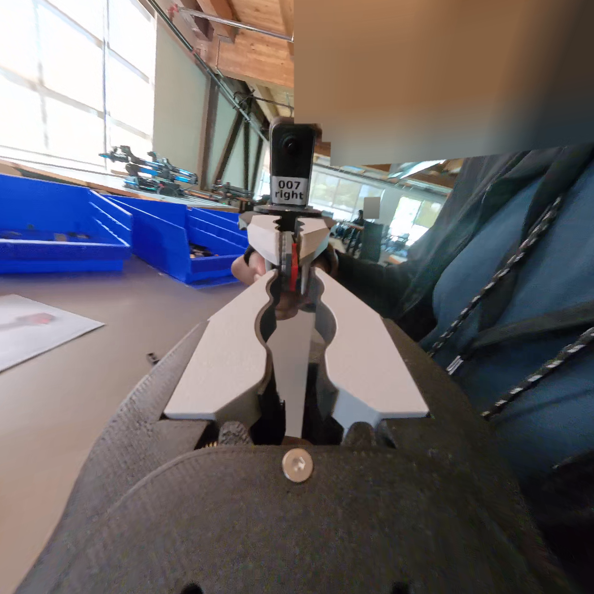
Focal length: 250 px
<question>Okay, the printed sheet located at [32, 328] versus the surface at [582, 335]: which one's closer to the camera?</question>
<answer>Going with the surface at [582, 335].</answer>
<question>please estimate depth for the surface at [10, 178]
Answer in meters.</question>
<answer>It's 0.484 meters away.</answer>
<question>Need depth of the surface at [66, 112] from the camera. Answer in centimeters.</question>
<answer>Close to 261.4 centimeters.</answer>
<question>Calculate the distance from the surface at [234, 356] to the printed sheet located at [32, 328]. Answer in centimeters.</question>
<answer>Looks like 32.2 centimeters.</answer>
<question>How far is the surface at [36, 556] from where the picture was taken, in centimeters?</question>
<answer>12.3 centimeters, roughly.</answer>
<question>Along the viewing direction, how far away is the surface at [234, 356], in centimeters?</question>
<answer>Around 7.9 centimeters.</answer>
